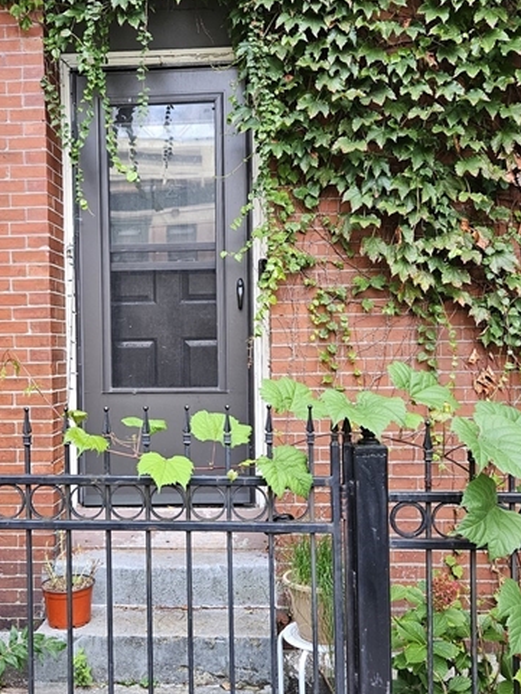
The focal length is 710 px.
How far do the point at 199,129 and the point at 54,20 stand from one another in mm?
994

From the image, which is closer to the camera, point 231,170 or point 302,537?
point 302,537

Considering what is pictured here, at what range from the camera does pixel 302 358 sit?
392cm

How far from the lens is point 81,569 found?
341 cm

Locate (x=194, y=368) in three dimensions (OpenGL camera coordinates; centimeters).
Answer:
(-40, -13, -423)

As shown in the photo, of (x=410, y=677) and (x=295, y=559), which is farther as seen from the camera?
(x=295, y=559)

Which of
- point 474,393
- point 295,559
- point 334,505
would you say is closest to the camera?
point 334,505

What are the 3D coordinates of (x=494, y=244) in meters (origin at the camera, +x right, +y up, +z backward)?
(1.21, 0.53, -3.82)

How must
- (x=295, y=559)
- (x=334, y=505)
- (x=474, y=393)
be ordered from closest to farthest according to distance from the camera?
(x=334, y=505) → (x=295, y=559) → (x=474, y=393)

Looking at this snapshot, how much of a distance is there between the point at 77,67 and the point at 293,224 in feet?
5.20

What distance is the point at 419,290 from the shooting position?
3888mm

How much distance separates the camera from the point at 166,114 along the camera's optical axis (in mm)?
4254

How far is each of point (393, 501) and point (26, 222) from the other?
2.49 m

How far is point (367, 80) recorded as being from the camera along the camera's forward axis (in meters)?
3.82

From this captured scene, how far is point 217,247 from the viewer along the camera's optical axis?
4209 millimetres

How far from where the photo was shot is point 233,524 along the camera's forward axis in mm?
2346

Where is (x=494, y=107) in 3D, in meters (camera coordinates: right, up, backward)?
(1.19, 1.23, -3.79)

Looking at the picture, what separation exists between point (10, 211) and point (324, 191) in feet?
5.59

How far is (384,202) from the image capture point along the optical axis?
376 cm

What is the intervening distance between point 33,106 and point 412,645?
10.5ft

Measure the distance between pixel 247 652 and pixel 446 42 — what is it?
3.18 meters

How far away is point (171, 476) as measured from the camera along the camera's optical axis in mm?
2216
